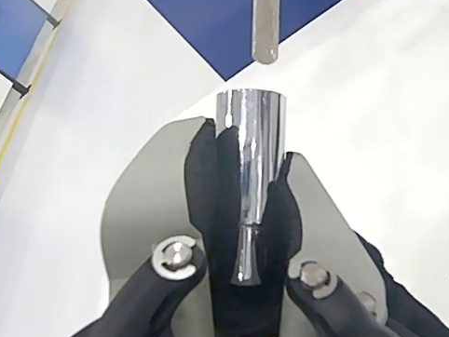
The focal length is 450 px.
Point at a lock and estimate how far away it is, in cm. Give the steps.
Pixel: (250, 156)
Edges: (250, 89), (250, 285)
Span in the image = 285 − 89 = 196 px
Actual span ≈ 5.0 cm
Distance from the camera = focal length × actual span ÷ span in the image = 450 × 5.0 ÷ 196 = 11.5 cm
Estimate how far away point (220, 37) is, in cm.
74.3
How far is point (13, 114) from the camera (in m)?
4.204
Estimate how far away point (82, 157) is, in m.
2.544
